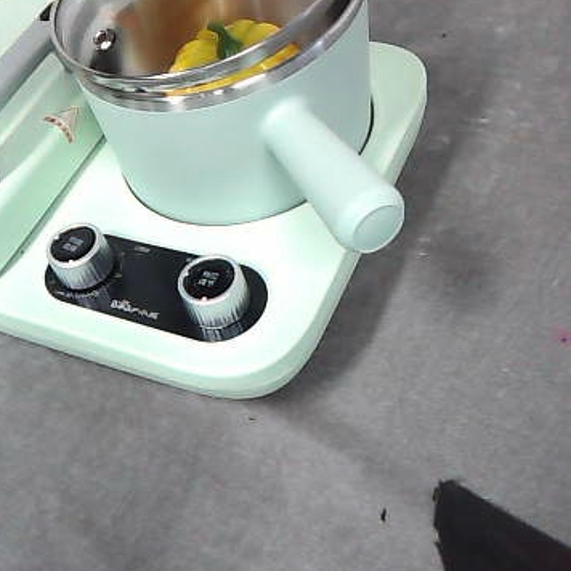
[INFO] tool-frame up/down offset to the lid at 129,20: up: 8.8cm
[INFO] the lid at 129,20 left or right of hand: left
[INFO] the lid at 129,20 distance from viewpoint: 38.5cm
